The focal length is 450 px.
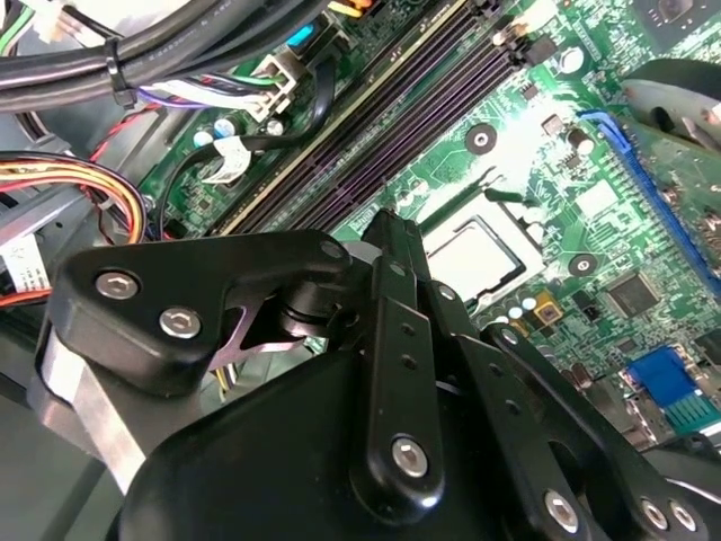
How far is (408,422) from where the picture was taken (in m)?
0.069

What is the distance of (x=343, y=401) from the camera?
0.076 m

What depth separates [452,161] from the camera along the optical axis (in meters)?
0.176

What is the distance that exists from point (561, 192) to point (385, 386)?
0.141 m

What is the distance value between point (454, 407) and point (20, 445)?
21.5cm

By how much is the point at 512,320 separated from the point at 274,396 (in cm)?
15.9

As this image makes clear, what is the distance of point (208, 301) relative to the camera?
8.0 centimetres

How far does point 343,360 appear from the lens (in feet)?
0.280

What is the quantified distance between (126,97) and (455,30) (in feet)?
0.341

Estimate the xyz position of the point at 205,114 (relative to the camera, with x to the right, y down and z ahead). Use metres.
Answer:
(-0.060, -0.060, 0.172)

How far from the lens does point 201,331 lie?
73 millimetres

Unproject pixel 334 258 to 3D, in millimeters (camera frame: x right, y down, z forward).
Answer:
(-6, -2, 112)

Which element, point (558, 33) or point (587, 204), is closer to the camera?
point (558, 33)

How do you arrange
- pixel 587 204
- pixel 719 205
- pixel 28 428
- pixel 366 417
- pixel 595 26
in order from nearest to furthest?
pixel 366 417 < pixel 719 205 < pixel 595 26 < pixel 587 204 < pixel 28 428

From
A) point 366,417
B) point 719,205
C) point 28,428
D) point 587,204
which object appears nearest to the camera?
point 366,417

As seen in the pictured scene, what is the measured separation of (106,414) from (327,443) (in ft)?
0.115

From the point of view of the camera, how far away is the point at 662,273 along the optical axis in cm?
19.7

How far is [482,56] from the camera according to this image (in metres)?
0.151

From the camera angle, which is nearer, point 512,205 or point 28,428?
point 512,205

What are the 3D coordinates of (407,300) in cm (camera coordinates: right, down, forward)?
(1.1, 0.8, 10.7)

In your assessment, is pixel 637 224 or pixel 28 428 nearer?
pixel 637 224

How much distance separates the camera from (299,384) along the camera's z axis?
0.247 feet

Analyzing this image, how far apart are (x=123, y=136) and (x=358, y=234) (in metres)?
0.105
